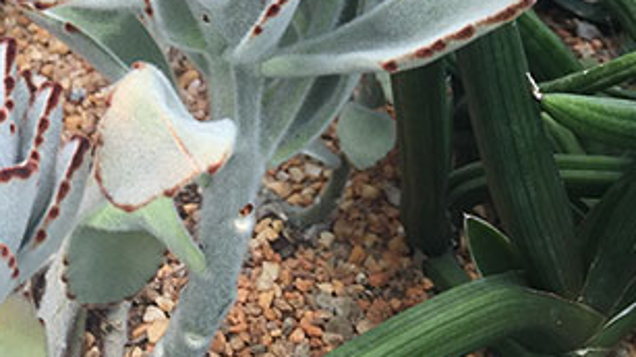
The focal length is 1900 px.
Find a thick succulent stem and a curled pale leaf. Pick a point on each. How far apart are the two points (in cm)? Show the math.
Thick succulent stem: pixel (183, 320), depth ≈ 70.9 cm
Curled pale leaf: pixel (154, 142), depth ≈ 58.9 cm
Difference in the image plane ≈ 8.2 cm
Depth difference = 70.9 − 58.9 = 12.0 cm
Distance = √(difference in the image plane² + depth difference²) = √(8.2² + 12.0²) = 14.5 cm
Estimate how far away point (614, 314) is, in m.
0.862
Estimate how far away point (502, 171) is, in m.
0.809
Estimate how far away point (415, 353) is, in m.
0.741
